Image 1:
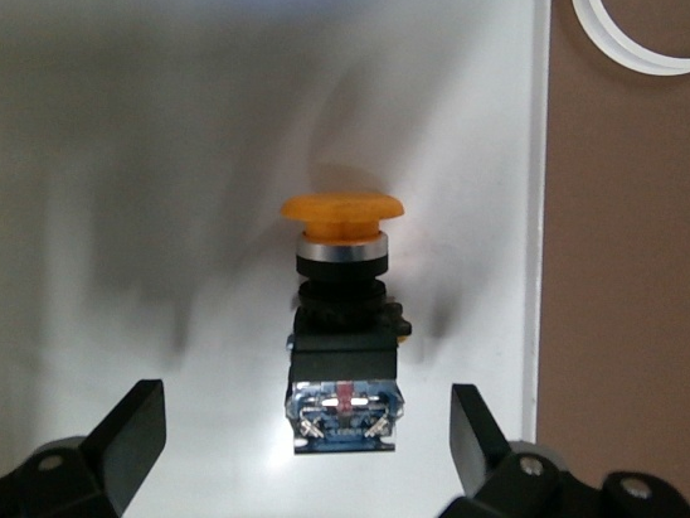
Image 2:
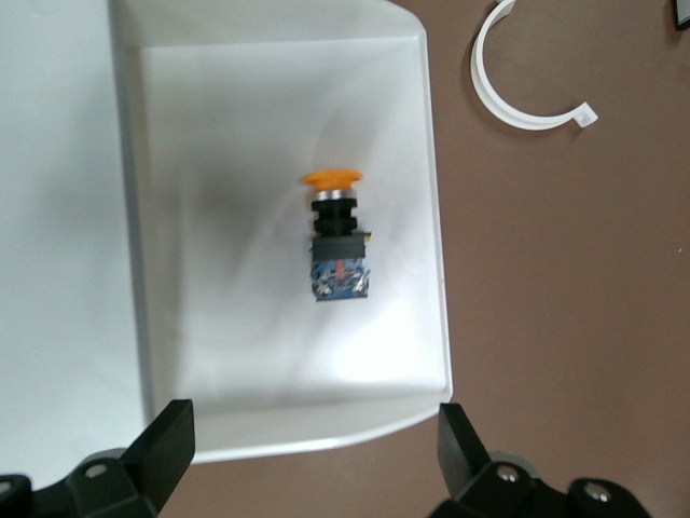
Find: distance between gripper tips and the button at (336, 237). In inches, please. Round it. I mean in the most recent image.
5 in.
